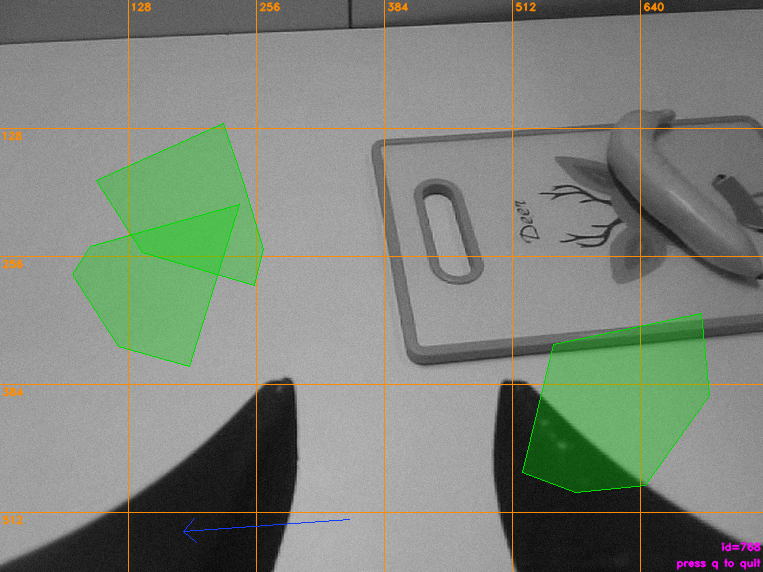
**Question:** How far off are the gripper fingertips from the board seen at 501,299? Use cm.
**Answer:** approximately 30.2 cm

